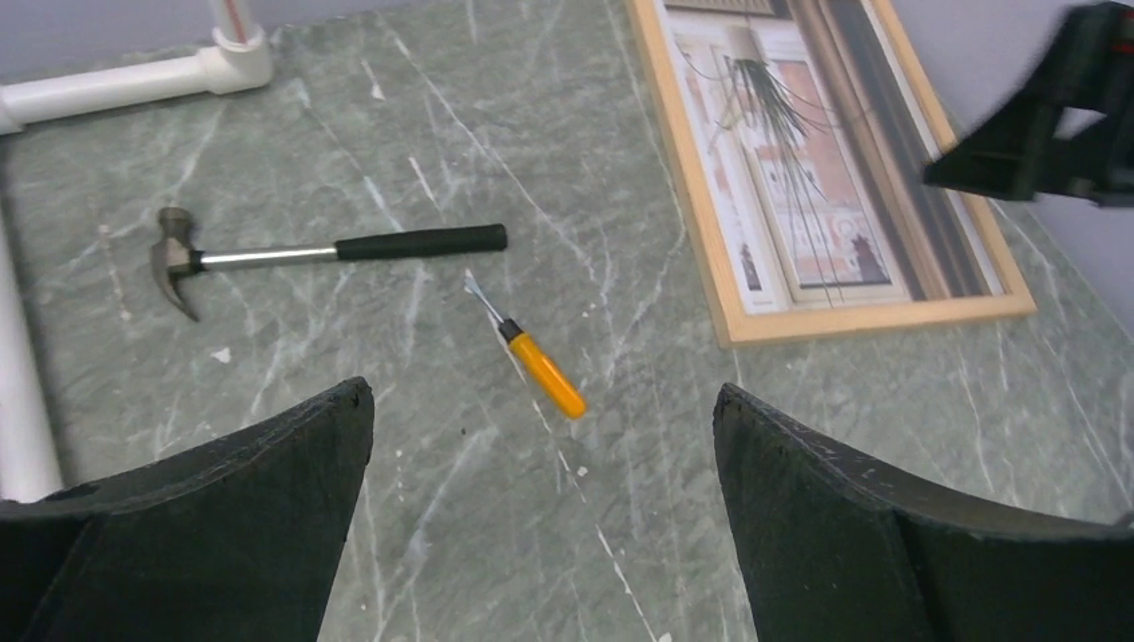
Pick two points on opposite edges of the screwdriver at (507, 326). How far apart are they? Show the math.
True span: about 13.6 cm
Endpoints: (466, 277), (581, 415)
Span in pixels = sqrt((581 - 466)^2 + (415 - 277)^2) = 180 px
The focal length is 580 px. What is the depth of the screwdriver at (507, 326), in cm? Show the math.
Distance from the camera = focal length * true span / span in pixels = 580 * 13.6 / 180 = 43.8 cm
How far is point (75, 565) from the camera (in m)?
0.06
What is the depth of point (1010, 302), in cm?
55.2
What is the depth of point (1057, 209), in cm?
63.5
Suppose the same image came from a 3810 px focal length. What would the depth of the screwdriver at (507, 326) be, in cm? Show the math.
Distance from the camera = focal length * true span / span in pixels = 3810 * 13.6 / 180 = 287.9 cm
